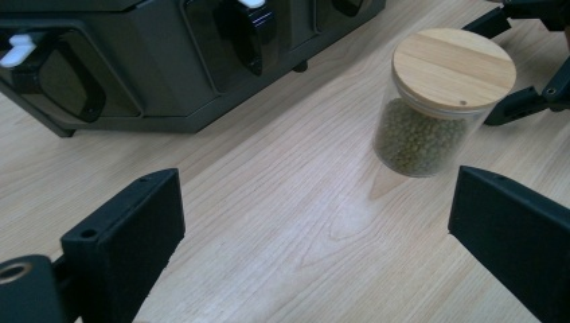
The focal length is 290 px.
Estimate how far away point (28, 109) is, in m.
0.219
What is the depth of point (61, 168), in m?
0.238
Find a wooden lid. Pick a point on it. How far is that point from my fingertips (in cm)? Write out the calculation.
Where the fingertips would meet: pixel (311, 178), depth ≈ 11.2 cm
Wooden lid: pixel (453, 67), depth ≈ 16.3 cm
Ahead = object depth − fingertip depth = 16.3 − 11.2 = 5.1 cm
Right of the fingertips ≈ 8.5 cm
Down from the fingertips ≈ -5.9 cm
Total distance = √(ahead² + right² + down²) = √(5.1² + 8.5² + (-5.9)²) = 11.5 cm
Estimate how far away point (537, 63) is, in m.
0.265
